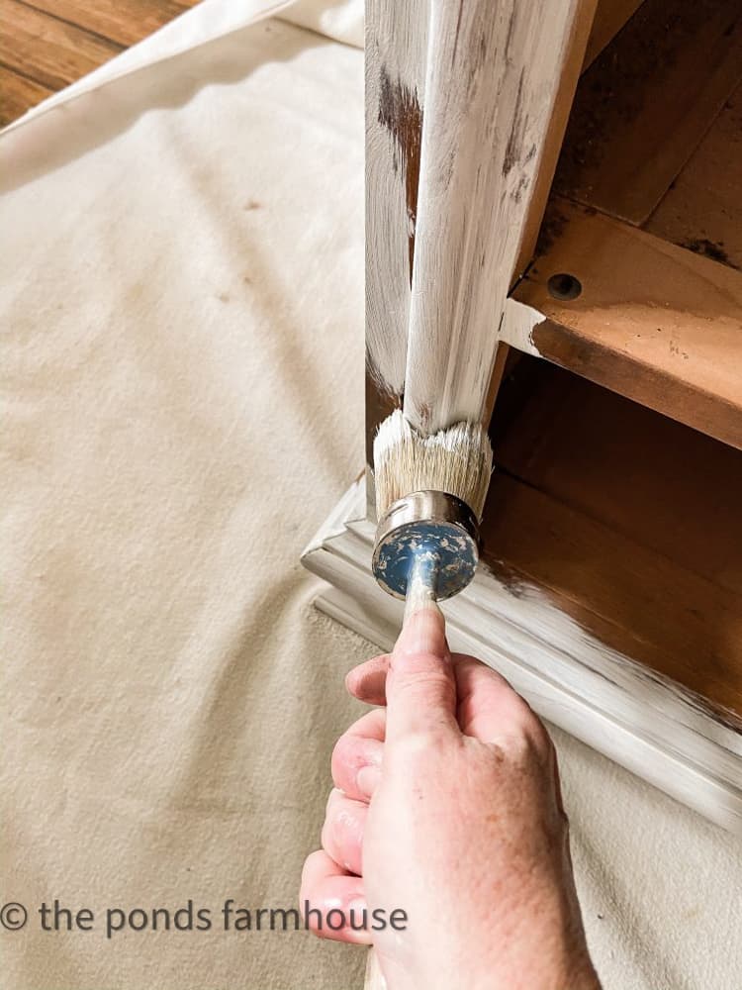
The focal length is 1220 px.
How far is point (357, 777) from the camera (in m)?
0.46
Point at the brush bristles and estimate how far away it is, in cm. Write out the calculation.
Location: (431, 462)
Opposite edges: (374, 458), (491, 466)
Size in the image = sqrt((491 - 374)^2 + (466 - 458)^2) = 117 px
Real size: about 4.6 cm
Depth = focal length * real size / size in the image = 1220 * 4.6 / 117 = 48.0 cm
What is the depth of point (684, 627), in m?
0.54
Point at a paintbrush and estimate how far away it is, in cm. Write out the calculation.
Location: (428, 524)
Opposite edges: (373, 987), (436, 433)
Size in the image = sqrt((436 - 373)^2 + (987 - 433)^2) = 558 px
Real size: about 21.4 cm
Depth = focal length * real size / size in the image = 1220 * 21.4 / 558 = 46.8 cm
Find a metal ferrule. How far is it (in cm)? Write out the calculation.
Location: (426, 544)
Opposite edges: (373, 569), (476, 520)
Size in the image = sqrt((476 - 373)^2 + (569 - 520)^2) = 114 px
Real size: about 4.3 cm
Depth = focal length * real size / size in the image = 1220 * 4.3 / 114 = 46.0 cm
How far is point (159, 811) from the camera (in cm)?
55.7
